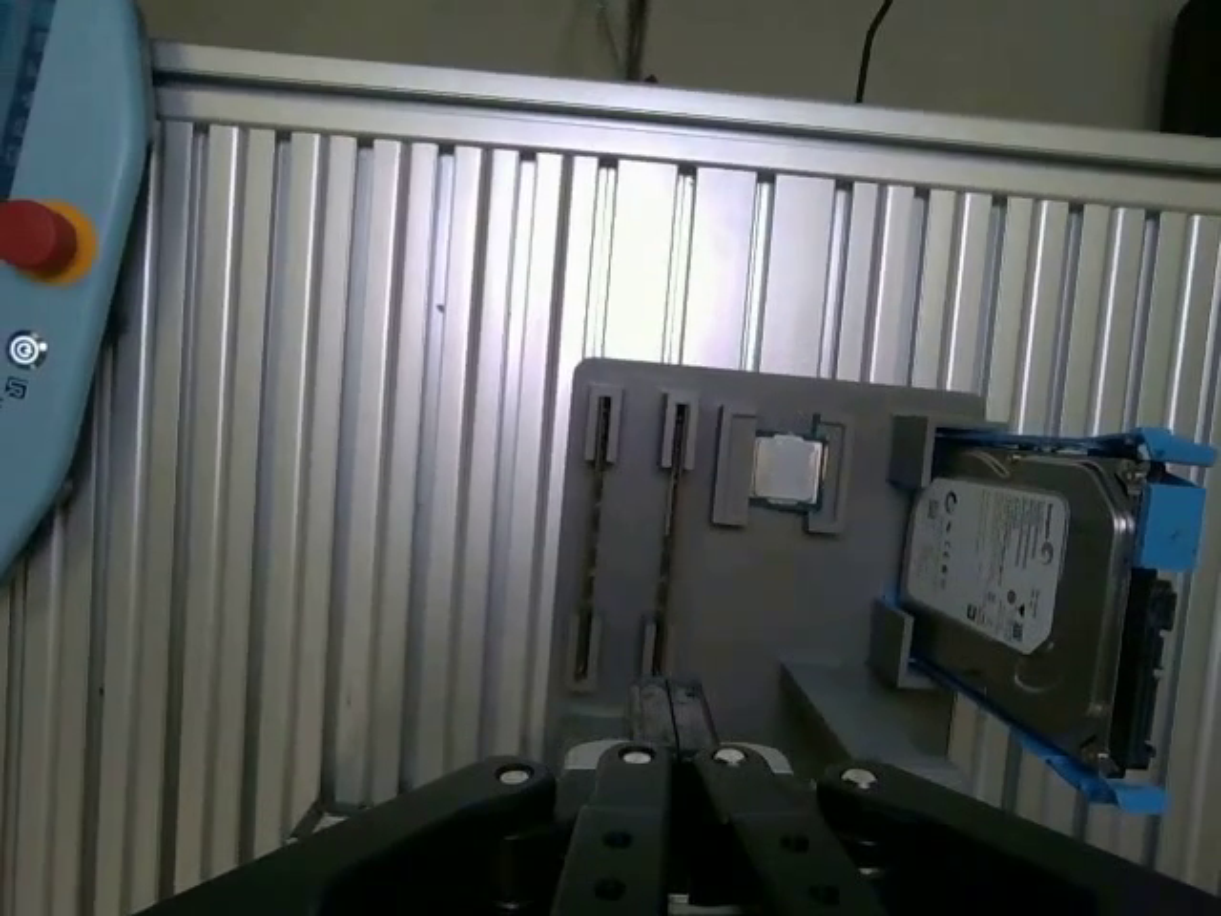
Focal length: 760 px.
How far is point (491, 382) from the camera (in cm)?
37.5
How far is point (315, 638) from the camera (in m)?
0.38
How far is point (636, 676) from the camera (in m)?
0.38
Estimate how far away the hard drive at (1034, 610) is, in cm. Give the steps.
True size ≈ 10.0 cm
Opposite edges: (1016, 724), (1060, 451)
Apparent size = √((1060 - 1016)² + (724 - 451)²) = 277 px
Distance from the camera = focal length × true size / apparent size = 760 × 10.0 / 277 = 27.4 cm
